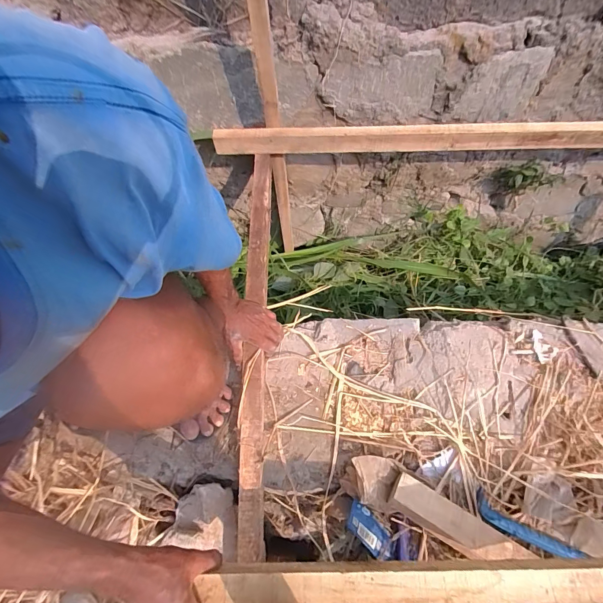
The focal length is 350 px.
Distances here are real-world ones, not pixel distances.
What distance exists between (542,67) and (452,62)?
0.26 m

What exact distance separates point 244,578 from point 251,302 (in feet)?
1.48

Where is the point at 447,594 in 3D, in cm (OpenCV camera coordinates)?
(18.1, 36.3, 42.8)

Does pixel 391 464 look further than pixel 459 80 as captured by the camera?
No

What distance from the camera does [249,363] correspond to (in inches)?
26.86

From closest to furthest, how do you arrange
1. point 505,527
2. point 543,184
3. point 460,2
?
point 505,527
point 460,2
point 543,184

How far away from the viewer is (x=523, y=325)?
78.8 cm

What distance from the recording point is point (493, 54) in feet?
3.03

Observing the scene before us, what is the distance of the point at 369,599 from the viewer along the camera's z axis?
42.5 centimetres

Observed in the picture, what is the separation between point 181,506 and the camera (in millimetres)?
632

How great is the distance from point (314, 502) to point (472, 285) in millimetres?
995

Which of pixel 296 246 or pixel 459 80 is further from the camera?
pixel 296 246

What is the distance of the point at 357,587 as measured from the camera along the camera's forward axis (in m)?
0.43

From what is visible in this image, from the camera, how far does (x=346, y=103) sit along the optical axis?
0.98 m

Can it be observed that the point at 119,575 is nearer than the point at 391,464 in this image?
Yes

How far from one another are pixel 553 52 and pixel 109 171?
1.24 metres

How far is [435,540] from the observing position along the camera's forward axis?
1.900ft

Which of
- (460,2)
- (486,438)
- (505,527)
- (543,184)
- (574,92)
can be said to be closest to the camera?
(505,527)

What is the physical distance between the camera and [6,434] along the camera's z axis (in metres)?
0.43

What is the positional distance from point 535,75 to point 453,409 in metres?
0.97

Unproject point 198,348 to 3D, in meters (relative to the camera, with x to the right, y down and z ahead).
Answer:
(-0.078, 0.035, 0.262)

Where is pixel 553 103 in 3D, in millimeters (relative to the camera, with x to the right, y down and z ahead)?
(765, -601, 1049)

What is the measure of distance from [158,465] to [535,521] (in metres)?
0.68
